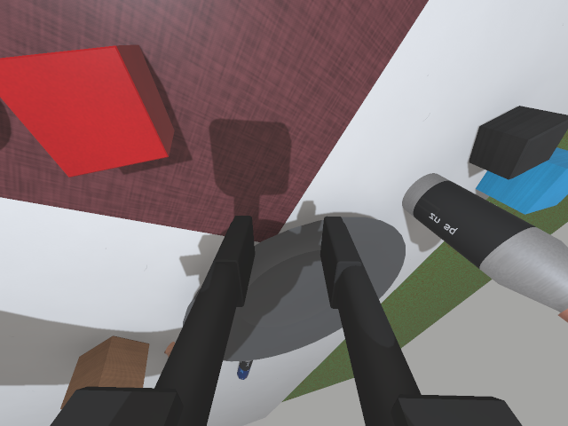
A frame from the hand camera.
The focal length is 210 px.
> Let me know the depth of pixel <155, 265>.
16.2 centimeters.
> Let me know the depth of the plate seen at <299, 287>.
24.2 centimeters.
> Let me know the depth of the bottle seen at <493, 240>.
14.6 centimeters.
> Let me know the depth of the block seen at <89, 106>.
6.9 centimeters.
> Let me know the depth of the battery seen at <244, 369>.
30.6 centimeters.
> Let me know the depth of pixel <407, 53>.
12.6 centimeters.
